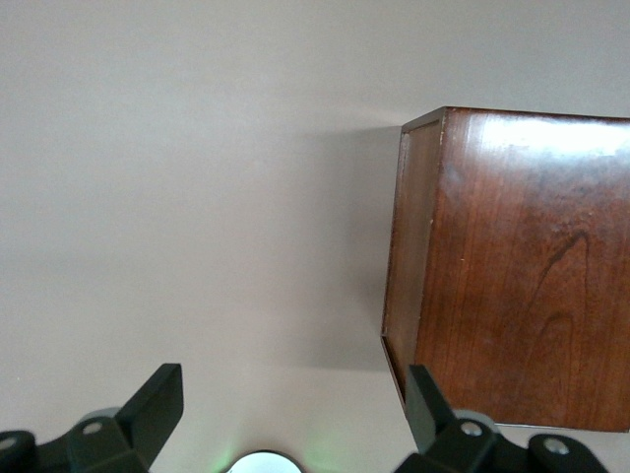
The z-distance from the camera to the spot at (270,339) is 64.8 cm.
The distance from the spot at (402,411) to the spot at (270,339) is 26.7 cm.
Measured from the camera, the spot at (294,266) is 62.2 cm away.
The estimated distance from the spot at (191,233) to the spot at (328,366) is 32.0 cm.
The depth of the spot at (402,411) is 67.0 cm.
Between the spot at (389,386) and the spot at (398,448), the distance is 12.7 cm.
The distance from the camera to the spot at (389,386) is 66.1 cm.
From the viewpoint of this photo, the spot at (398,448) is 68.6 cm away.
